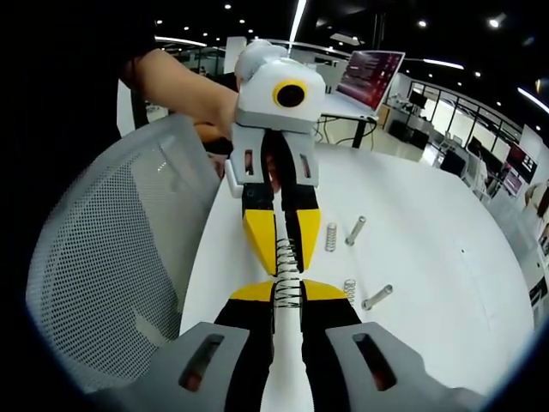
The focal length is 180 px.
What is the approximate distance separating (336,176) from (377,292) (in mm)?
304

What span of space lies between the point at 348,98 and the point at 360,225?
1.794 feet

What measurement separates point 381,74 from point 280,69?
514 millimetres

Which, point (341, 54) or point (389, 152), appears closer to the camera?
point (389, 152)

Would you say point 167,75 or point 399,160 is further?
point 399,160

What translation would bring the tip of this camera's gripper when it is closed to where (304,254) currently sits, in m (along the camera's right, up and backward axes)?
(0.013, 0.024, -0.004)

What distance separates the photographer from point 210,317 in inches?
6.75

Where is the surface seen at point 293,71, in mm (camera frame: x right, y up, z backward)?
(9, 100, -113)

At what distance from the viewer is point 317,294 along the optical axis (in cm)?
8.8

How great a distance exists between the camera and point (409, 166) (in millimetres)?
607

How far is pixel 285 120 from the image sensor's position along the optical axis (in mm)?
151

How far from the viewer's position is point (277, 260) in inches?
5.01

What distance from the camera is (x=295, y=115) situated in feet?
0.476

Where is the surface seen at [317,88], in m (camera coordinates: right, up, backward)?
(0.029, 0.091, -0.123)

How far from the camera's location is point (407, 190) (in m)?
0.449

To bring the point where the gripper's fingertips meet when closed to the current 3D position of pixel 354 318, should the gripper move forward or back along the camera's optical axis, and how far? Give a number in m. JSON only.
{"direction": "back", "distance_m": 0.064}

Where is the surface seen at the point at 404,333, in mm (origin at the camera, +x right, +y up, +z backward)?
(171, -182, -158)

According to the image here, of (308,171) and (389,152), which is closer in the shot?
(308,171)

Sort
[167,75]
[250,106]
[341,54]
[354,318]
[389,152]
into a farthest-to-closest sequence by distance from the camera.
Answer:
[341,54]
[389,152]
[167,75]
[250,106]
[354,318]

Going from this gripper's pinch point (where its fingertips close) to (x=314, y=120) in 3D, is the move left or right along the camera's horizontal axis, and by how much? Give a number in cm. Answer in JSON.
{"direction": "right", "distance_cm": 2.6}

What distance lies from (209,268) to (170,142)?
210mm

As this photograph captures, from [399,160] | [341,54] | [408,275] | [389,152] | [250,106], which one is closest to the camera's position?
[250,106]

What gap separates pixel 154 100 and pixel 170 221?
199 millimetres

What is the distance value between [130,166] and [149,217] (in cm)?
7.6

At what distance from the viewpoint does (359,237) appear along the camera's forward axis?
0.295 m

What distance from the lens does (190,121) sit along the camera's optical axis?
0.288 m

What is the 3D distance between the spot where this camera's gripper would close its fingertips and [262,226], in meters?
0.048
